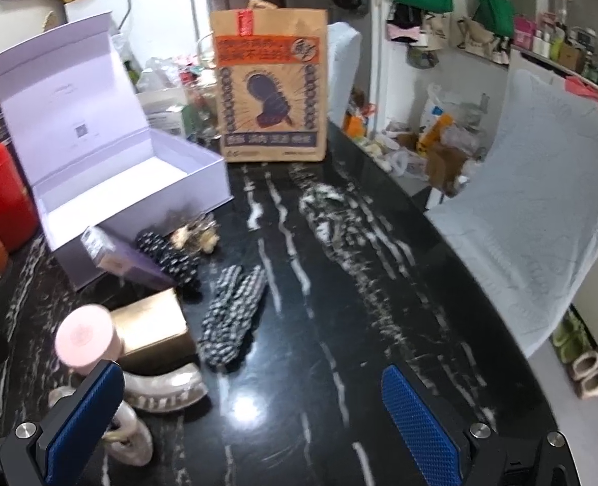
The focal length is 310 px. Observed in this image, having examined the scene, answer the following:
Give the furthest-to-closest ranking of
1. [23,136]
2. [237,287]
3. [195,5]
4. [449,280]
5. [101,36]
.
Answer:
[195,5]
[101,36]
[23,136]
[449,280]
[237,287]

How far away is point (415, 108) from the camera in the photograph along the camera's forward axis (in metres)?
2.041

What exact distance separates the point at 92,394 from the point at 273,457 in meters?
0.148

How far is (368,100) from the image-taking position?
198.4 centimetres

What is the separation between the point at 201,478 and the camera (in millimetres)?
156

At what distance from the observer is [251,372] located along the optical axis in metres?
0.221

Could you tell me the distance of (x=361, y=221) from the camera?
36.4cm

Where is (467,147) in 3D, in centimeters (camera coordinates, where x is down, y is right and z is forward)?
(-58.6, 103.5, 165.1)

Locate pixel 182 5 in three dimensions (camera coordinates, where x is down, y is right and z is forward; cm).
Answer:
(-85.7, -36.6, 82.1)

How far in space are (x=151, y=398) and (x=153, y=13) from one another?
1.176m

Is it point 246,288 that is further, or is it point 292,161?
point 292,161

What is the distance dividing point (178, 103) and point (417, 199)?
1293 mm

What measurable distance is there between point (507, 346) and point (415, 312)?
0.338ft

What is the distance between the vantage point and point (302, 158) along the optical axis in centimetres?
46.4

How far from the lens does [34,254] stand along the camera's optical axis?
0.315 meters

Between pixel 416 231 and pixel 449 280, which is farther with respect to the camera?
pixel 416 231

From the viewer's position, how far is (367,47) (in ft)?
5.961

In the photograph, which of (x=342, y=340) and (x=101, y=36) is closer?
(x=342, y=340)

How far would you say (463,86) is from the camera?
6.119 ft

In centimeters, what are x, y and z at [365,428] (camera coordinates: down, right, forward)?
(12.8, 5.1, 19.0)

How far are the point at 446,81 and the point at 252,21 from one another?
218.1 centimetres

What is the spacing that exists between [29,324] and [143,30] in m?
1.056

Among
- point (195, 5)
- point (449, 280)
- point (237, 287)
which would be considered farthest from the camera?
point (195, 5)
